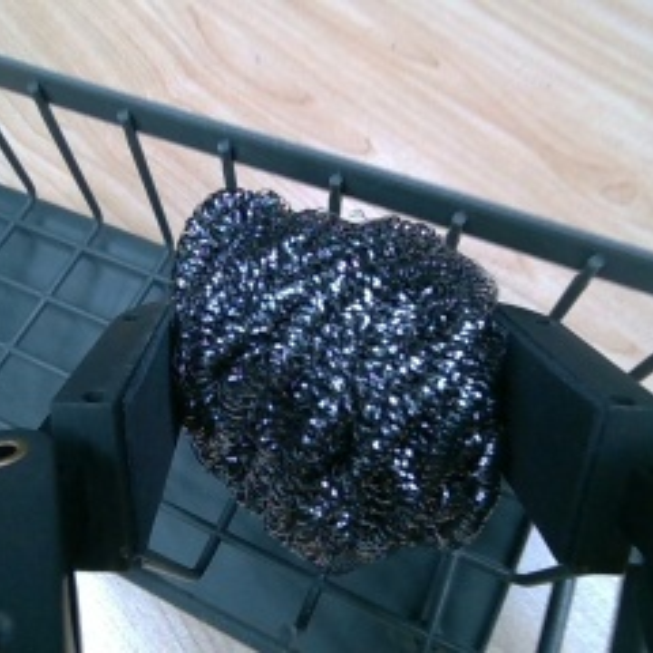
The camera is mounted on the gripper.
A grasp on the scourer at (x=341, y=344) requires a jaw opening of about 0.047 metres.
